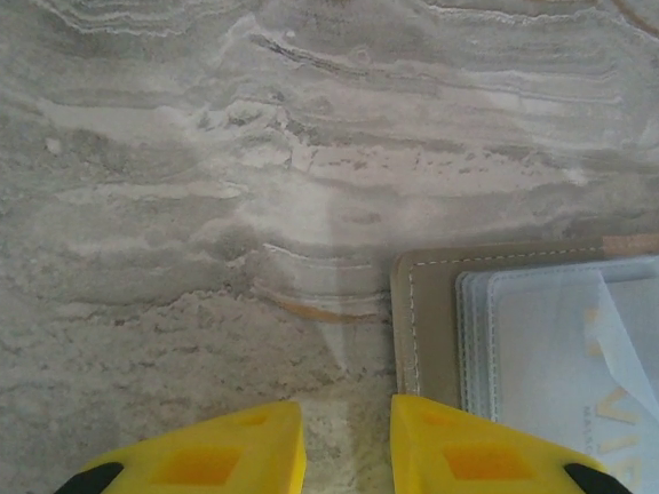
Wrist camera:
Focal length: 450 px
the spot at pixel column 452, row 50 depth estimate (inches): 4.4
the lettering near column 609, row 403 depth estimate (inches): 4.1
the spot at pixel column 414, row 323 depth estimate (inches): 3.9
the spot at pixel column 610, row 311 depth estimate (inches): 4.3
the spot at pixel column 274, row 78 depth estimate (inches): 3.8
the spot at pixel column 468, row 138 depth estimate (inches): 4.4
